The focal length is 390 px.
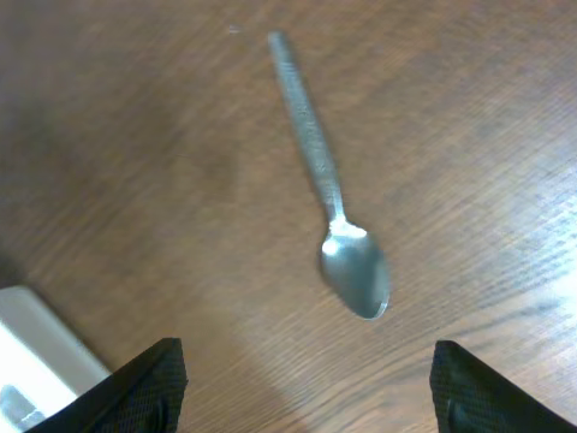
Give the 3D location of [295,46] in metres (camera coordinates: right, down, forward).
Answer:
(0.003, -0.074, 0.170)

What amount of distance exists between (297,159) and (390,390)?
13.1 cm

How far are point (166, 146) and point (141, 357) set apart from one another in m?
0.130

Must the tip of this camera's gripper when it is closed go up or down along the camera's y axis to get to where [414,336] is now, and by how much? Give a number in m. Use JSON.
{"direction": "down", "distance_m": 0.026}

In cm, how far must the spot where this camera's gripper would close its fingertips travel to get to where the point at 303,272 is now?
10.1

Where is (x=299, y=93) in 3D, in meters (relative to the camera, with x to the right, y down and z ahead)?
(0.005, -0.055, 0.175)

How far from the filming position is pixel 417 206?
0.585ft

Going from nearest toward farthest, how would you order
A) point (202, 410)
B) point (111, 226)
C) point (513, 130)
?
point (513, 130) < point (111, 226) < point (202, 410)

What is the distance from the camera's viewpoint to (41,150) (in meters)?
0.203

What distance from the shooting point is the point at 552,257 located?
0.175 metres

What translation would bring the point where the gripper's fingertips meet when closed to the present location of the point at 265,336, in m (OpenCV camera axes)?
(-0.016, 0.029, 0.114)

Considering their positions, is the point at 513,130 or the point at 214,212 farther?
the point at 214,212

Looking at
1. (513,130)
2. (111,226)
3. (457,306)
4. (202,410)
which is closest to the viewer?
(513,130)

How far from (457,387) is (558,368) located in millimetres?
155

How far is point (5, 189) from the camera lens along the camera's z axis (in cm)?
21.2

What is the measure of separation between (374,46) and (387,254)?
0.309ft

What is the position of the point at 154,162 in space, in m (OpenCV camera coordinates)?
(-0.066, -0.026, 0.194)

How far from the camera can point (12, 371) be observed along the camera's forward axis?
17.7cm

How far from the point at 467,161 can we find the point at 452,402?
4.68 inches

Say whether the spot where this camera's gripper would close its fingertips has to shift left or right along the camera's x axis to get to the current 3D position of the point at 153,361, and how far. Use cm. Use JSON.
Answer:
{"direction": "left", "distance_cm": 3.1}

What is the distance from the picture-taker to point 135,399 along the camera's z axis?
7.1 centimetres

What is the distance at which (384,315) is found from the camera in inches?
7.67

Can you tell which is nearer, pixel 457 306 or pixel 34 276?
pixel 457 306

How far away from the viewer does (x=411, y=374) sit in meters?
0.201

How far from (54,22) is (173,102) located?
2.66 inches

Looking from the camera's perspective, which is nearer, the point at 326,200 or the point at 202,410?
the point at 326,200

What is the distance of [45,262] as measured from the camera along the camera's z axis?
0.219 m
